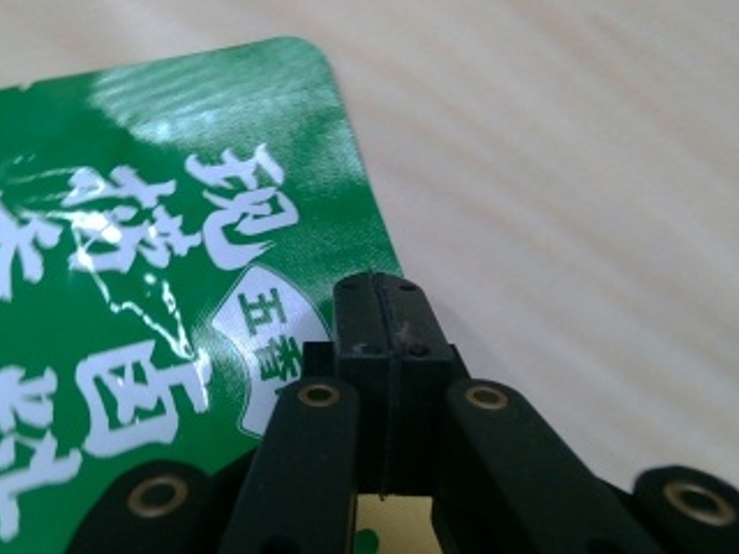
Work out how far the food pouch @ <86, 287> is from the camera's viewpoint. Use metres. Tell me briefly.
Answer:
Roughly 0.089 metres from the viewpoint.
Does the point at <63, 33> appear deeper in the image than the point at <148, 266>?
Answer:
yes
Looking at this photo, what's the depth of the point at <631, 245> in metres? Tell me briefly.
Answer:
Close to 0.146 metres.
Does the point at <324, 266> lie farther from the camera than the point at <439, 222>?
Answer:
no
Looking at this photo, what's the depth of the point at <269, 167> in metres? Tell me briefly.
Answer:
Somewhere near 0.126 metres.
